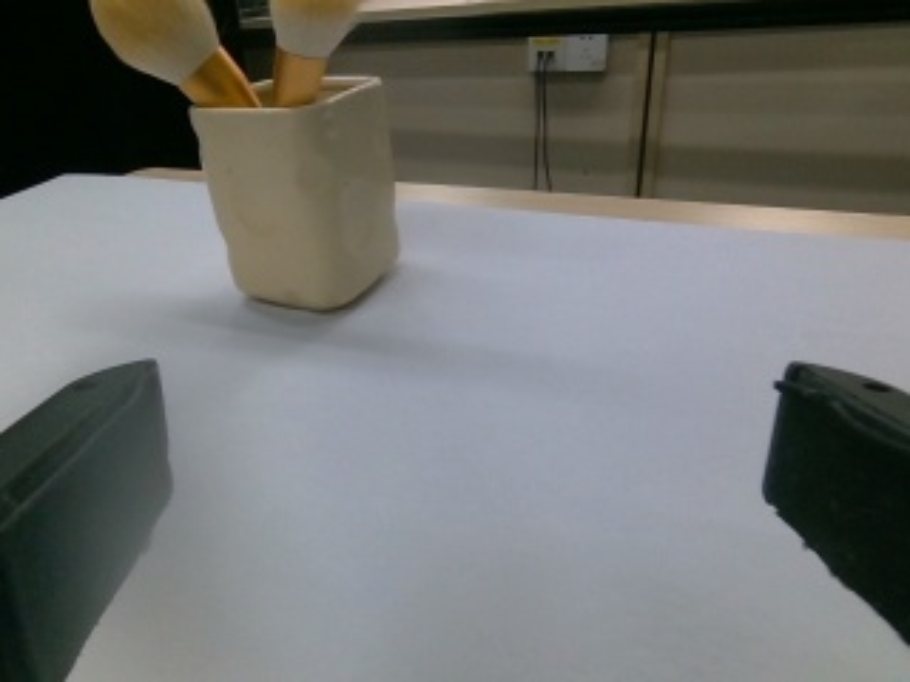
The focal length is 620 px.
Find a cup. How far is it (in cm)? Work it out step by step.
Position in the image: (294, 163)
Edge pixels: (288, 110), (333, 307)
Apparent span = sqrt((333 - 288)^2 + (307 - 110)^2) = 202 px
True span ≈ 10.0 cm
Distance from the camera = focal length * true span / apparent span = 620 * 10.0 / 202 = 30.7 cm
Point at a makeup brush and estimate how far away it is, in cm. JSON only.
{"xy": [160, 32], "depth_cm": 27.2}
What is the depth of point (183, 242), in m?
0.449
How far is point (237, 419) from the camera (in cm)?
26.5
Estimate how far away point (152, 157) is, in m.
1.238
